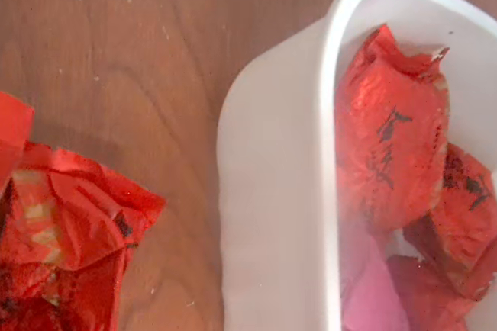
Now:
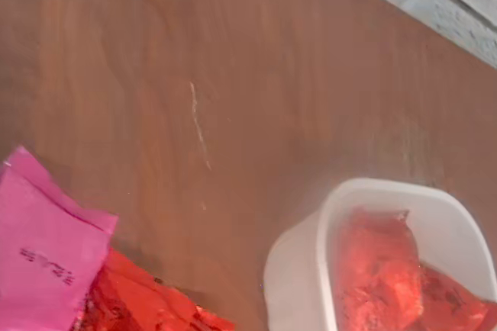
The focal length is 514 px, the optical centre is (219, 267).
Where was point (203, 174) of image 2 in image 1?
out of view
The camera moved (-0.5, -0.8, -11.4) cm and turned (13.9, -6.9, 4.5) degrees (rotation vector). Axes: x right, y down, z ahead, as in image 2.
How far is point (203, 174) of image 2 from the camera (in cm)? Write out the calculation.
Match in image 1: out of view, so can't triangulate
Depth: about 31.7 cm
